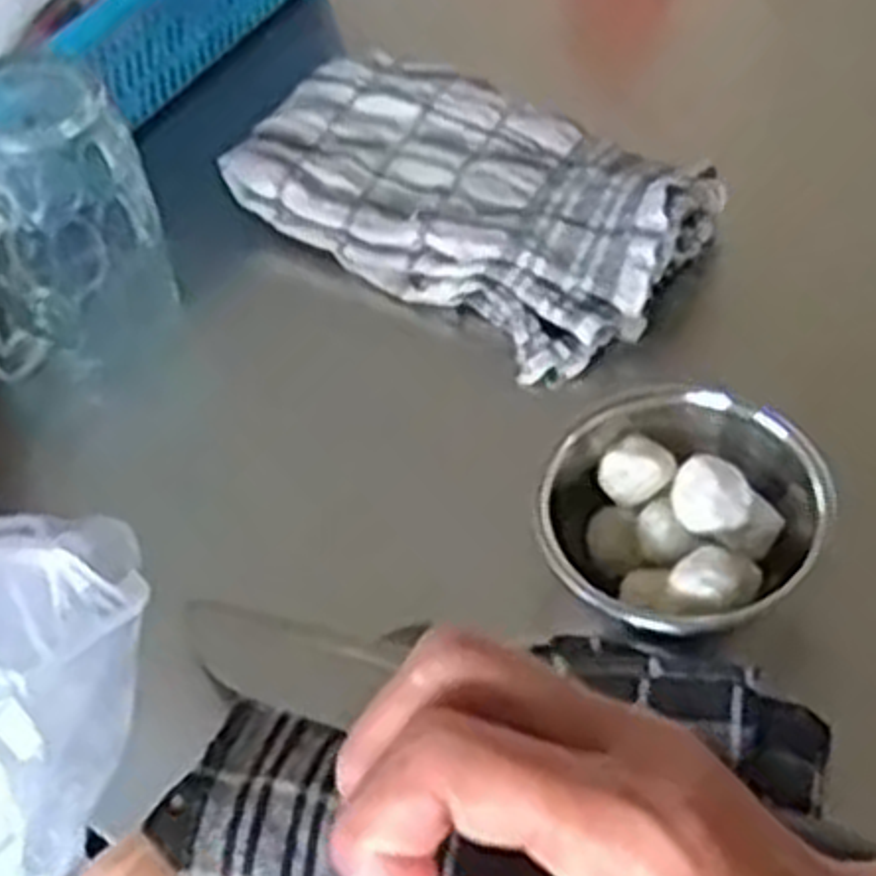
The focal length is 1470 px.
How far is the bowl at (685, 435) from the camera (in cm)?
57.6
